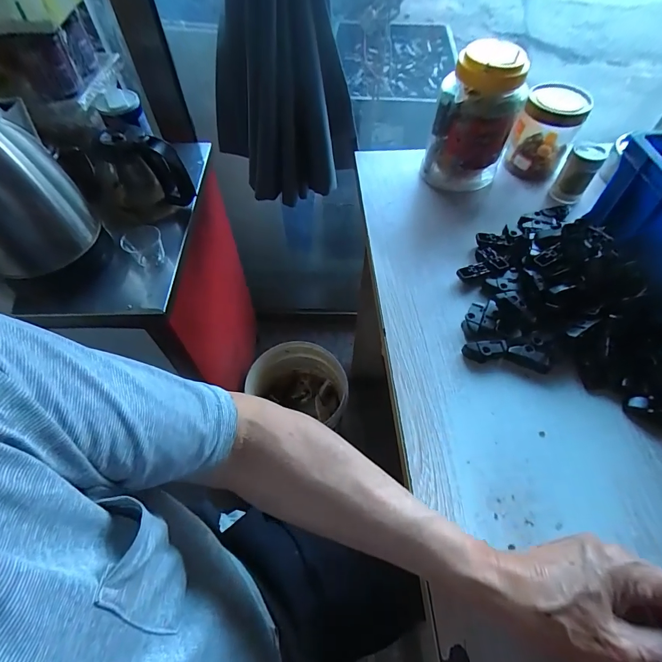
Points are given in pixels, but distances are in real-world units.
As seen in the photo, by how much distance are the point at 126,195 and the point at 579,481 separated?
0.70 metres

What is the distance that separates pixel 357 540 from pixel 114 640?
6.66 inches

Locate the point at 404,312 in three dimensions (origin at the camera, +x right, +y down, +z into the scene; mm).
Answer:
(89, -22, 459)

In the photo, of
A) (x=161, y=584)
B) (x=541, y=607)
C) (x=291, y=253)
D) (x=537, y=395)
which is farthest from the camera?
(x=291, y=253)

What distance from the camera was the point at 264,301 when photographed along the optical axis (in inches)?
67.20

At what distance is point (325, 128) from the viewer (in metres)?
0.53

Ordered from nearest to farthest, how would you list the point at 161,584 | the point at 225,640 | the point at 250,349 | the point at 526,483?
the point at 161,584
the point at 225,640
the point at 526,483
the point at 250,349

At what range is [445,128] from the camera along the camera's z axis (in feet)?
1.72

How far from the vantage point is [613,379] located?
0.39 metres

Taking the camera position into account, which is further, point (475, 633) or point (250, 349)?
point (250, 349)

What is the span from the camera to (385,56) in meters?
1.09

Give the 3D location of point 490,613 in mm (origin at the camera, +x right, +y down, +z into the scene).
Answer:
(107, 189, 251)

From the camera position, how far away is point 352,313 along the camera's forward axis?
130.4cm

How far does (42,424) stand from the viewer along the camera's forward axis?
0.20 metres

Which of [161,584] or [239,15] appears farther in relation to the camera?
[239,15]

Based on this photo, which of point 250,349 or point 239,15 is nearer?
point 239,15

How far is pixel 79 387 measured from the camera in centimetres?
22.9

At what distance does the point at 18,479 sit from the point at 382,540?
0.23 m

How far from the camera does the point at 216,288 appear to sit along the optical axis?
1.03 meters

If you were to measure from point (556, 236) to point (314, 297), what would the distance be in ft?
3.99

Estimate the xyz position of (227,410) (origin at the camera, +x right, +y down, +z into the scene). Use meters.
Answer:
(-0.084, 0.064, 0.304)

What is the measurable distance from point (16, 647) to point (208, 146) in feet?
2.44

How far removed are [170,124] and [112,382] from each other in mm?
679
